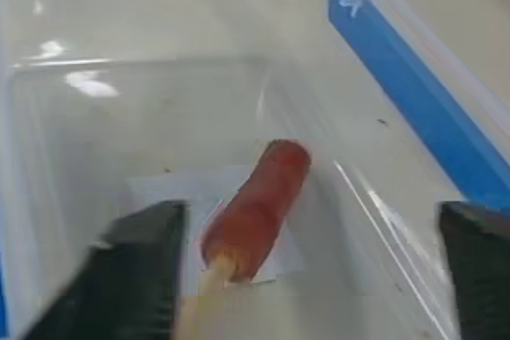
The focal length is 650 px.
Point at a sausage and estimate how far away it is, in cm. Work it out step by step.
Position in the image: (257, 201)
Edges: (235, 194), (281, 225)
Size in the image = √((281 − 235)² + (225 − 194)²) = 55 px
Physical size ≈ 1.8 cm
Distance from the camera = focal length × physical size / size in the image = 650 × 1.8 / 55 = 21.3 cm
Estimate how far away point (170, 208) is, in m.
0.097
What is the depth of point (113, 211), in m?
0.217
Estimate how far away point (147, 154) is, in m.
0.239
